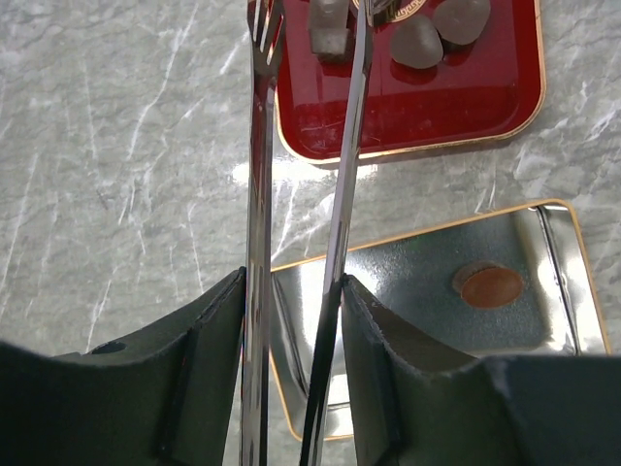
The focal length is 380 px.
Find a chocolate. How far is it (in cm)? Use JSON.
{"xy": [414, 41], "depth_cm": 23.6}
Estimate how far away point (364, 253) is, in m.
0.27
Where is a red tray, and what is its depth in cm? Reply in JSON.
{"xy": [483, 92], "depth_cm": 24.8}
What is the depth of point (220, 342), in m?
0.11
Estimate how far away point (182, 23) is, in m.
0.29
